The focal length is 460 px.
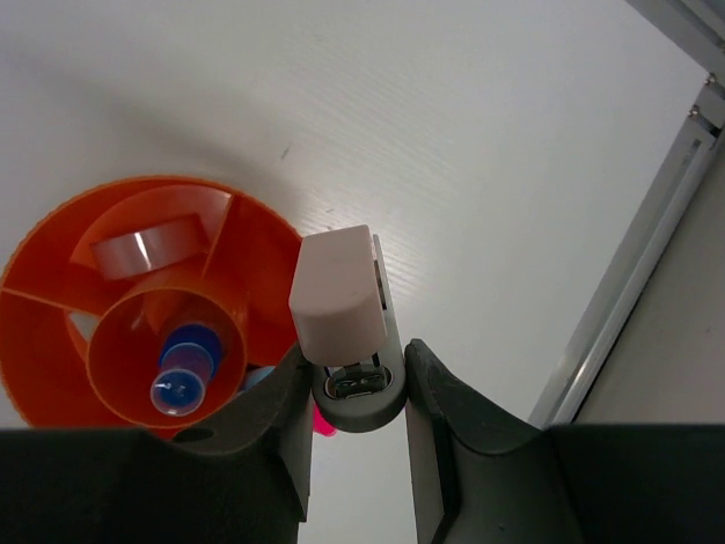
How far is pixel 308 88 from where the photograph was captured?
29.2 centimetres

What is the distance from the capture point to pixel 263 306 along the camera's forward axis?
0.242 metres

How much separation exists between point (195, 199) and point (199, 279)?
5.9 centimetres

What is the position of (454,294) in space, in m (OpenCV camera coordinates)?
(0.070, 0.017, 0.345)

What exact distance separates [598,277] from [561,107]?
141mm

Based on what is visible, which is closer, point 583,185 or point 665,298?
point 583,185

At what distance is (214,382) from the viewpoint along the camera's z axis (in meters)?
0.196

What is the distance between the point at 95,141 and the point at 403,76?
0.643 ft

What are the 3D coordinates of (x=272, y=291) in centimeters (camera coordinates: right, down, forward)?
(-4.7, 1.0, 24.0)

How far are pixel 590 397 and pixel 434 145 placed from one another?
0.294m

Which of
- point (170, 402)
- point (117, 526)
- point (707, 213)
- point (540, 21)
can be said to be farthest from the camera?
point (707, 213)

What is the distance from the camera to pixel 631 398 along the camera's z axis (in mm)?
415

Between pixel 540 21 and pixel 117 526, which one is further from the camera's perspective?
pixel 540 21

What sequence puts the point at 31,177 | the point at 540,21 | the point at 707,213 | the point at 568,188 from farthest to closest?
1. the point at 707,213
2. the point at 568,188
3. the point at 540,21
4. the point at 31,177

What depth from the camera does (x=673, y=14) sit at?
35.4 cm

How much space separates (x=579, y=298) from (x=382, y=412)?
338 millimetres

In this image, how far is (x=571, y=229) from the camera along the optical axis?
1.179 feet

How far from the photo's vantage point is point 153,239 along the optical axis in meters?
0.217

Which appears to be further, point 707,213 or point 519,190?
point 707,213

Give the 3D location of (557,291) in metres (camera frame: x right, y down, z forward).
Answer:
(0.158, 0.016, 0.367)

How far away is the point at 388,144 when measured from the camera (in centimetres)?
31.1

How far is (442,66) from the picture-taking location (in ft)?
1.017

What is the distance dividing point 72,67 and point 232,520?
308mm
